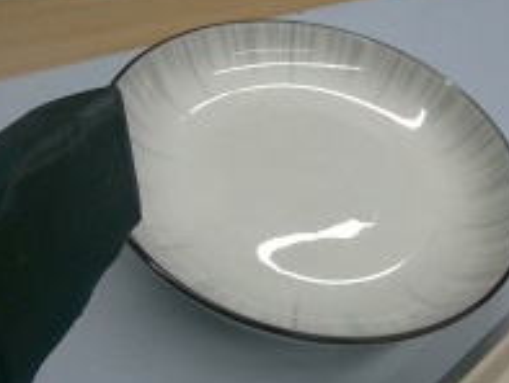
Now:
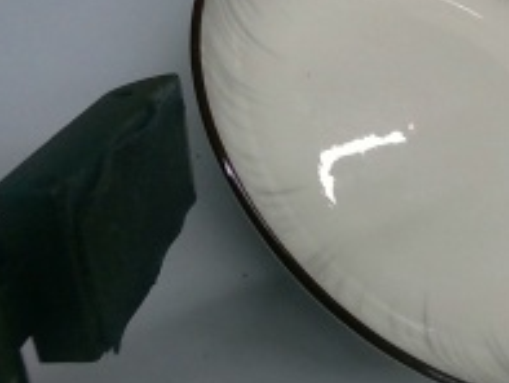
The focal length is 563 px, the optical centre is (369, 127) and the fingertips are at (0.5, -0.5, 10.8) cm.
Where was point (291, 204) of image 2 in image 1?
[184, 254]
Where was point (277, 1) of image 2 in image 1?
[161, 117]
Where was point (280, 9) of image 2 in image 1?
[164, 122]
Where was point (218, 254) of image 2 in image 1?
[130, 301]
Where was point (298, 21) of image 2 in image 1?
[182, 129]
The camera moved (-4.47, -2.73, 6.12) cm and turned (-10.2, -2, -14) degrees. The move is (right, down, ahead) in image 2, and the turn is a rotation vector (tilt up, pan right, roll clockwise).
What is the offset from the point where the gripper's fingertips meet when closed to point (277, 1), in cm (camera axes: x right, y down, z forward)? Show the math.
In image 1: (161, 117)
Lens distortion: small
With the camera's turn undone = (161, 117) rotated by (10.2, 2, 14) degrees = (199, -32)
Shift in x = 199 − 277 = -78 px
Pixels from centre = 199 − 369 = -170 px
Depth = (focal length × move right − pixels from centre × move ahead) ÷ shift = (563 × (-4.47) − (-170) × 6.12) ÷ (-78) = (-2516.61 − (-1040.4)) ÷ (-78) = -1476.21 ÷ (-78) = 18.9 cm
Right of the camera = (x − centre x) × depth ÷ focal length = (277 − 369) × 18.9 ÷ 563 = -3.1 cm
Down from the camera = (y − centre y) × depth ÷ focal length = (1 − 127) × 18.9 ÷ 563 = -4.2 cm
Offset = (right, down, depth) − fingertips = (-3.1, -4.2, 18.9) − (0.5, -0.5, 10.8) = (-3.6, -3.7, 8.1) cm
Would closing now pinch that exact spot? no
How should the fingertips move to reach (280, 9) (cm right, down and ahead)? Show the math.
In image 1: (164, 122)
Lens distortion: small
With the camera's turn undone = (164, 122) rotated by (10.2, 2, 14) degrees = (201, -26)
Shift in x = 201 − 280 = -79 px
Pixels from centre = 201 − 369 = -168 px
Depth = (focal length × move right − pixels from centre × move ahead) ÷ shift = (563 × (-4.47) − (-168) × 6.12) ÷ (-79) = (-2516.61 − (-1028.16)) ÷ (-79) = -1488.45 ÷ (-79) = 18.8 cm
Right of the camera = (x − centre x) × depth ÷ focal length = (280 − 369) × 18.8 ÷ 563 = -3.0 cm
Down from the camera = (y − centre y) × depth ÷ focal length = (9 − 127) × 18.8 ÷ 563 = -3.9 cm
Offset = (right, down, depth) − fingertips = (-3.0, -3.9, 18.8) − (0.5, -0.5, 10.8) = (-3.5, -3.4, 8.0) cm
Would closing now pinch that exact spot? no
